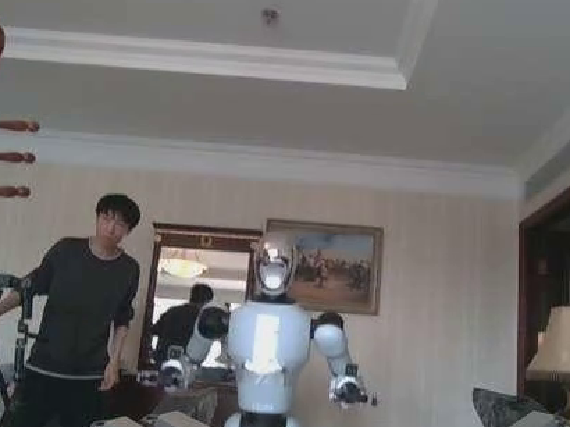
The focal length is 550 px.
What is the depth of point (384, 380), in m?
3.636
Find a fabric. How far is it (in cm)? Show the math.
Position in the image: (91, 291)
Endpoints: (68, 374), (89, 248)
Apparent span = √((89 − 68)² + (374 − 248)²) = 128 px
Actual span ≈ 54.0 cm
Depth = focal length × actual span ÷ apparent span = 550 × 54.0 ÷ 128 = 232.0 cm
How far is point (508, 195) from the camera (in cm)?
390.3
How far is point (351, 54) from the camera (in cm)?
290.1
